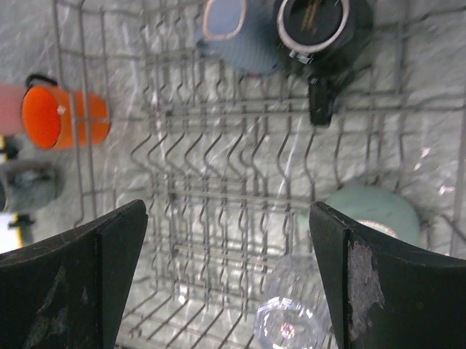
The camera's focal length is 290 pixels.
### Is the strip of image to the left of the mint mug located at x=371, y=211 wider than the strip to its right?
Yes.

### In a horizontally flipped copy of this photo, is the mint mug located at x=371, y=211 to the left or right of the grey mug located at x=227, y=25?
Left.

